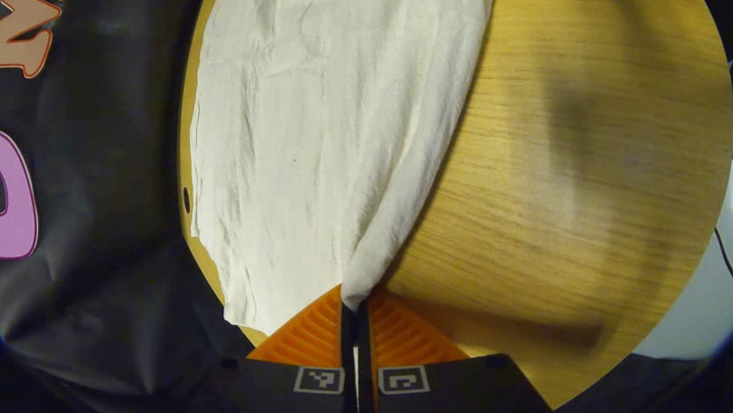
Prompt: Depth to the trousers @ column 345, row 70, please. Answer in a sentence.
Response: Along the camera's viewing axis, the trousers @ column 345, row 70 are 0.117 m out.

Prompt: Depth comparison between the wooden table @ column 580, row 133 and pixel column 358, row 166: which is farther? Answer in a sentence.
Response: Between pixel column 358, row 166 and the wooden table @ column 580, row 133, the one that lies farther from the camera is pixel column 358, row 166.

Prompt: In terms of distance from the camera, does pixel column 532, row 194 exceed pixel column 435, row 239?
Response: Nope.

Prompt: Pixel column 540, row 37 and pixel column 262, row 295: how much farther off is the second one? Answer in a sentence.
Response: The distance from the camera to pixel column 262, row 295 exceeds that to pixel column 540, row 37 by 0.156 m.

